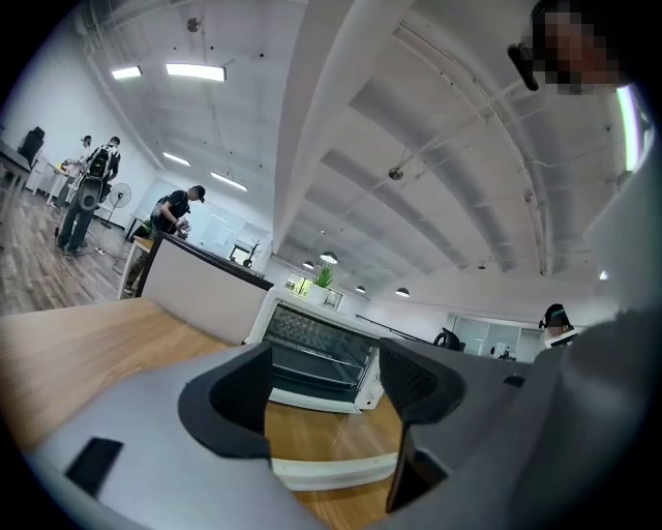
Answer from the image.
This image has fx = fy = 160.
Query: Estimate the camera's range to the spot at x=222, y=315. Use a full sentence.
Result: The camera sees the spot at x=222, y=315 at a depth of 49 cm.
Query: How far is the spot at x=419, y=150 from me, looking through this camera? Use a full sentence.
Result: The spot at x=419, y=150 appears at a camera distance of 181 cm.
Query: How much deeper does the spot at x=374, y=206 sit in the image than the spot at x=414, y=383? Use a full sentence.
Result: The additional distance from the camera to the spot at x=374, y=206, beyond the spot at x=414, y=383, is 336 cm.
Query: What depth would a depth sensor at the camera report for the spot at x=310, y=212? Use a full sentence.
Result: The camera sees the spot at x=310, y=212 at a depth of 436 cm.
Query: Along the viewing direction, how far away is the spot at x=236, y=142? Use a full sentence.
Result: The camera sees the spot at x=236, y=142 at a depth of 272 cm.
Query: If I'm looking through this camera, how far away is the spot at x=359, y=329? Use a full sentence.
Result: Along the camera's viewing axis, the spot at x=359, y=329 is 37 cm out.
